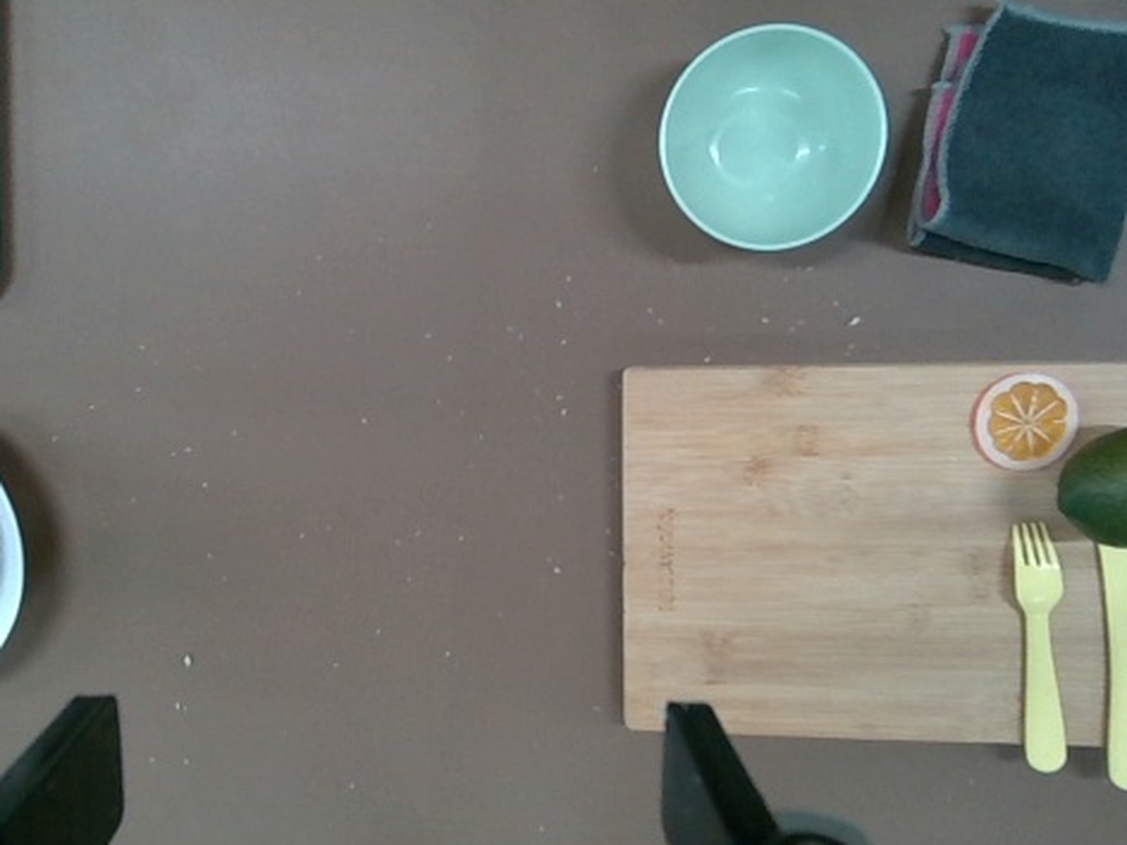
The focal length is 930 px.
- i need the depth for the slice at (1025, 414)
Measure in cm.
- Roughly 53.6 cm
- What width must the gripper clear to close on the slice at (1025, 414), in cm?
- Roughly 5.8 cm
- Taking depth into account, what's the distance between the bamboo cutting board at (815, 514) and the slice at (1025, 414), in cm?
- Roughly 13.2 cm
